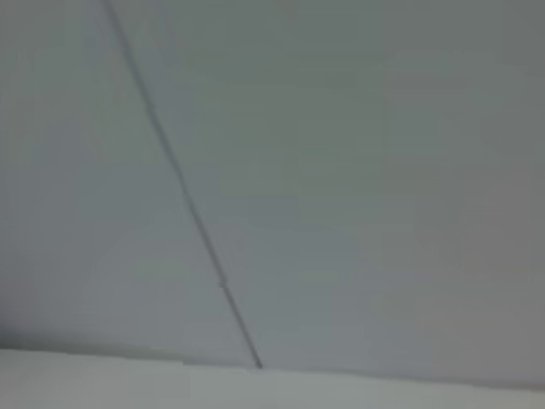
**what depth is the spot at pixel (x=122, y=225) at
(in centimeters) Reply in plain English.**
In camera coordinates, the spot at pixel (x=122, y=225) has a depth of 73.7 centimeters.

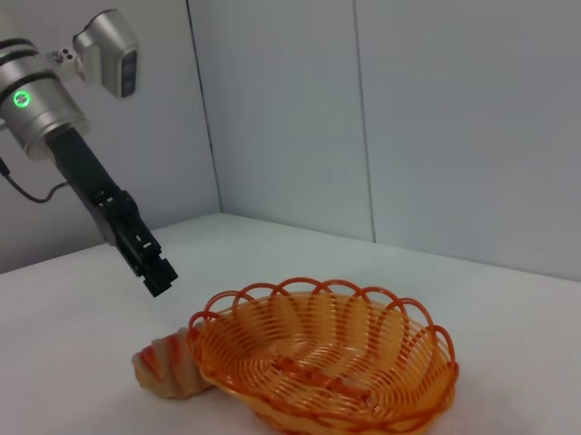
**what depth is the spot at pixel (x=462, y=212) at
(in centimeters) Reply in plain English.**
In camera coordinates, the spot at pixel (x=462, y=212) has a depth of 59.1 centimeters.

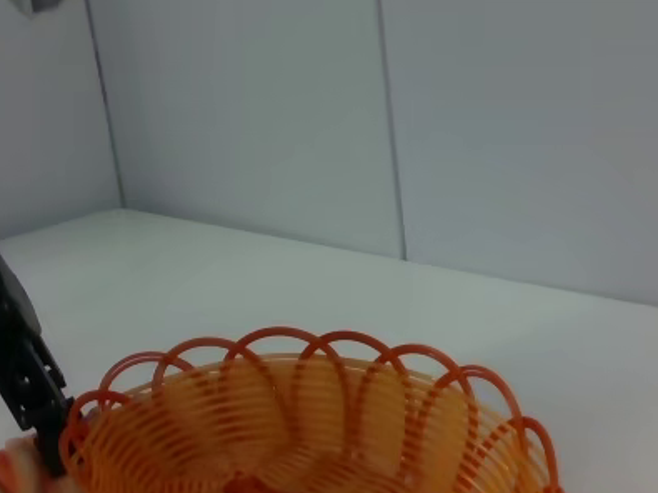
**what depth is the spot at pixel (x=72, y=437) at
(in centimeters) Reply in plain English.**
In camera coordinates, the spot at pixel (x=72, y=437) has a depth of 38.7 centimeters.

